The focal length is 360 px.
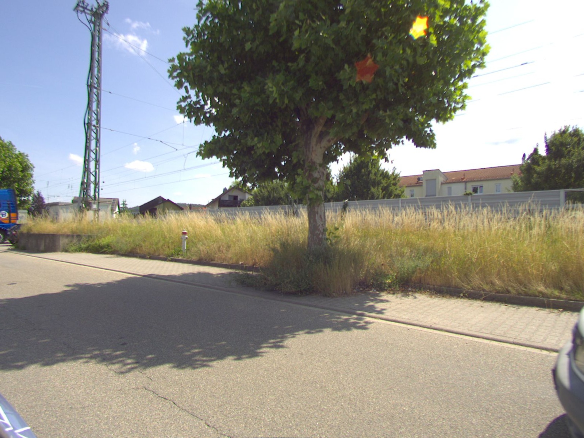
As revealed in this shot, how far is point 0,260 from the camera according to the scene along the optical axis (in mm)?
16392

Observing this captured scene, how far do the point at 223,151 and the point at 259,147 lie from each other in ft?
4.18

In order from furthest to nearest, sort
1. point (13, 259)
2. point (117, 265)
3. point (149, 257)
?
1. point (13, 259)
2. point (149, 257)
3. point (117, 265)

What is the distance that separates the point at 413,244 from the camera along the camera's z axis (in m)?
9.31

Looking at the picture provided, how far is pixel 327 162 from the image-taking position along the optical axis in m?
9.30

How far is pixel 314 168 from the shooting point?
845cm

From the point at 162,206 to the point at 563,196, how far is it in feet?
228

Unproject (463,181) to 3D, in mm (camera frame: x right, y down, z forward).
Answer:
(21531, -4617, 46433)

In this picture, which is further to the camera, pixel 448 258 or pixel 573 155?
pixel 573 155

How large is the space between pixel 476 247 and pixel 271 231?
6.76m

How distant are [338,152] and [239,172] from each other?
3.21 m

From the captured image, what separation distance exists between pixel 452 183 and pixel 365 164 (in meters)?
41.4

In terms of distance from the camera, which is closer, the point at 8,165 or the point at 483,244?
the point at 483,244

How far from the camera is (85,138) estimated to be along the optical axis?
68.0ft

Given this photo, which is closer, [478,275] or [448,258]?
[478,275]

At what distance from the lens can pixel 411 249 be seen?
29.7ft

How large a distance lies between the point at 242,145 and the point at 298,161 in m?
1.57

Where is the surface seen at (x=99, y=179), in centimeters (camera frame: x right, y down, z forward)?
(-1137, -229, 2117)

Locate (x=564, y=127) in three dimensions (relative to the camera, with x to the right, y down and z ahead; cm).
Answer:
(1878, -613, 2573)

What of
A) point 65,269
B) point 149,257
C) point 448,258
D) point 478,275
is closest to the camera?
point 478,275

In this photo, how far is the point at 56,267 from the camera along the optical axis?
13.3m

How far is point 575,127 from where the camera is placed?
25362 millimetres

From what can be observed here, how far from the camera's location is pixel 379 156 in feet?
28.4
